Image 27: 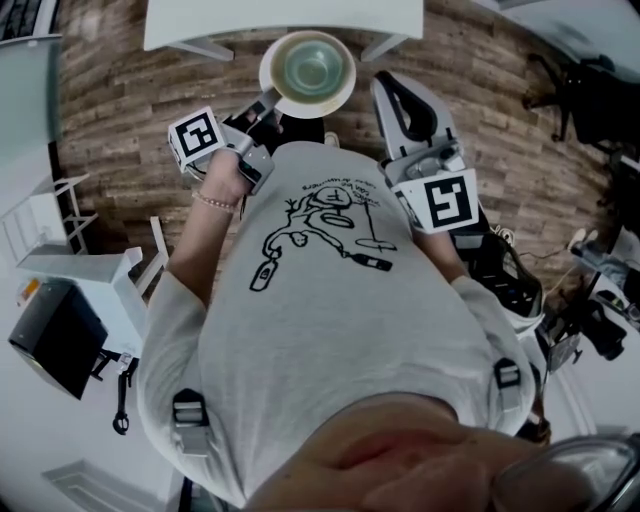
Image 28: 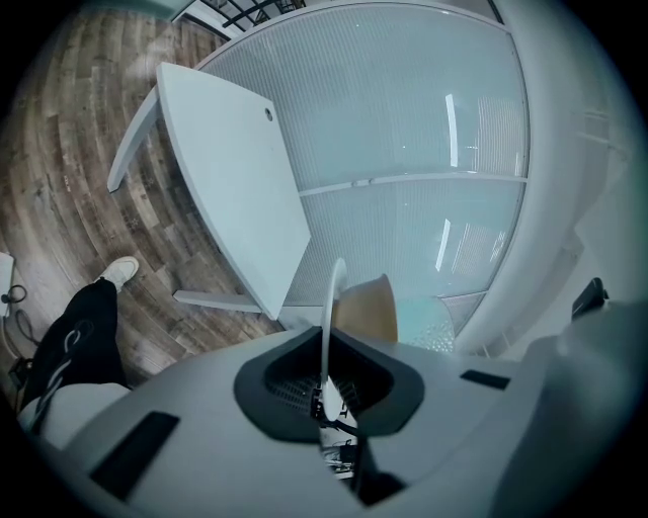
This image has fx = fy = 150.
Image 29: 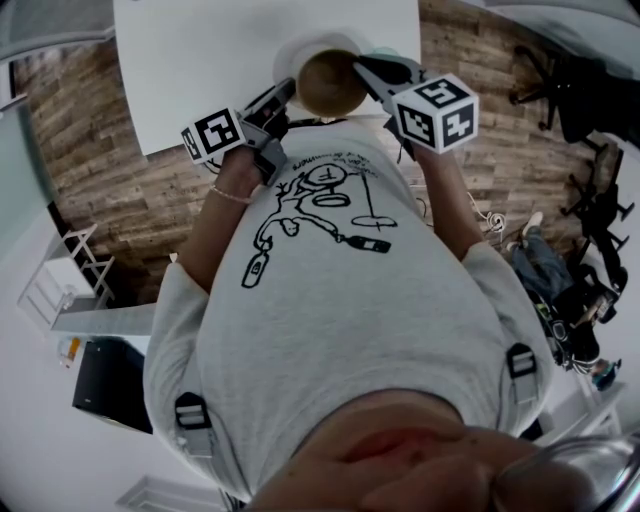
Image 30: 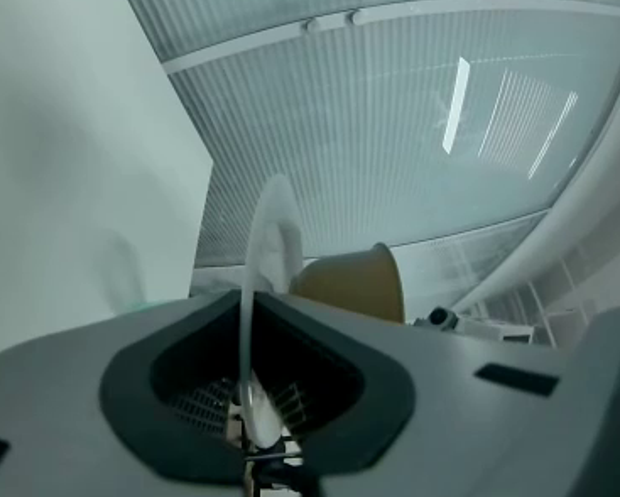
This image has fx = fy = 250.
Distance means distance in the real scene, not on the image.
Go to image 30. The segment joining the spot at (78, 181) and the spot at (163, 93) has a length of 28.6 cm.
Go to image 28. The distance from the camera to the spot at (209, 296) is 64.5 cm.
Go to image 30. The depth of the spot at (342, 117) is 65.8 cm.
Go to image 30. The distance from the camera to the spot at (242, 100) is 56.3 cm.
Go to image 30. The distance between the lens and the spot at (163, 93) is 38.2 cm.
